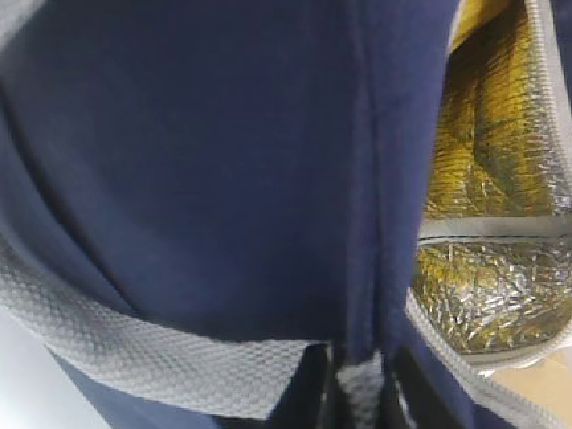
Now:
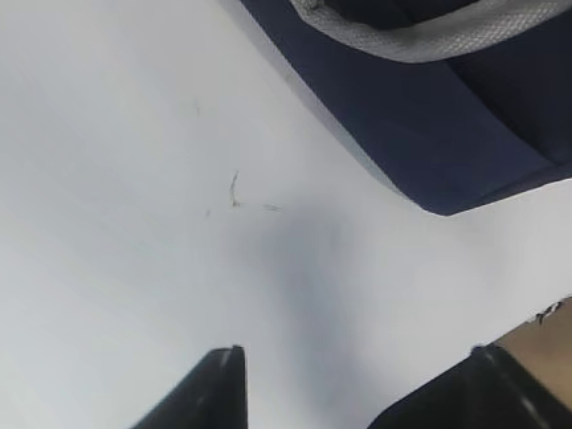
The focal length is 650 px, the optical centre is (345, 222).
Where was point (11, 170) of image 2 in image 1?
out of view
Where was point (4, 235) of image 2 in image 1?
out of view
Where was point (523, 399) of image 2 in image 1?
on the gripper
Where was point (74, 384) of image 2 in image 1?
out of view
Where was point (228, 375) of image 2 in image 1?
on the gripper
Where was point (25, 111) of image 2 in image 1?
out of view
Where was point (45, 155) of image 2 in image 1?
out of view
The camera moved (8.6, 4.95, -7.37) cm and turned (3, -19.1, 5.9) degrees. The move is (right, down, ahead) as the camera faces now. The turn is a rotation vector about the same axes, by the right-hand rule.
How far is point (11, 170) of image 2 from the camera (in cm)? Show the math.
Match in image 1: out of view, so can't triangulate
Depth by eye ≈ 35.3 cm
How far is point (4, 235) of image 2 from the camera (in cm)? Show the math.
Match in image 1: out of view, so can't triangulate
Depth by eye ≈ 35.0 cm
